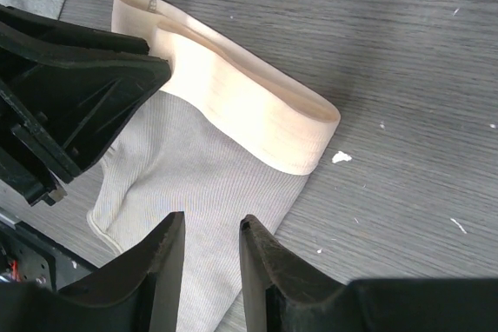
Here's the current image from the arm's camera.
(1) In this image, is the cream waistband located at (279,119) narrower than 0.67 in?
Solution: no
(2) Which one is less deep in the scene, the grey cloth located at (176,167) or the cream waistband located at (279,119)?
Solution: The cream waistband, by the look of it.
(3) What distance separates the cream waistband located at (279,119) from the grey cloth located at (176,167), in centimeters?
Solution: Looks like 9 cm.
